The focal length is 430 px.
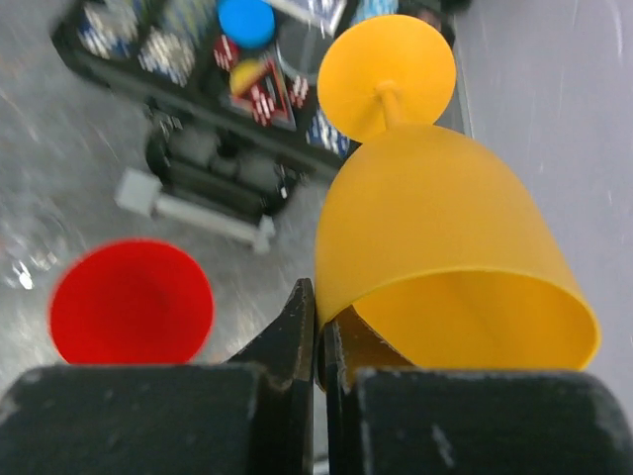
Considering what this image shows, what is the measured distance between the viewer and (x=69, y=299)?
0.239 metres

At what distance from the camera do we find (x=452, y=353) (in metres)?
0.147

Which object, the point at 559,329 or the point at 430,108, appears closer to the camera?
the point at 559,329

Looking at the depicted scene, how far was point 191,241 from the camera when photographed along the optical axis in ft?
1.343

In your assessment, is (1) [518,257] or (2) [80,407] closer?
(2) [80,407]

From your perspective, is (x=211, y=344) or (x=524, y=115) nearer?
(x=211, y=344)

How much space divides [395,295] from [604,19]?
36.8 centimetres

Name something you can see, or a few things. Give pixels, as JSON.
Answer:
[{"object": "yellow wine glass", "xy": [432, 228]}]

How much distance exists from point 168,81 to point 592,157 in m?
0.387

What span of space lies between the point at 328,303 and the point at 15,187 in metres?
0.385

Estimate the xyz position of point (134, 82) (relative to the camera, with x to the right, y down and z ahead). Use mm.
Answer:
(-154, -131, 363)

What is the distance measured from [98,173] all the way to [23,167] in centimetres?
6.1

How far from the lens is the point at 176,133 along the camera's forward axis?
1.264ft

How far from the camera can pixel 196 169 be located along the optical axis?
0.395 meters

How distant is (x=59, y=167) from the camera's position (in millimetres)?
389

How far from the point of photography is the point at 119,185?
0.399 metres

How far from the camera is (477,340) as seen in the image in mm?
146

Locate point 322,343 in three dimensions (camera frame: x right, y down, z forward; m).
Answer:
(0.001, 0.023, 0.092)
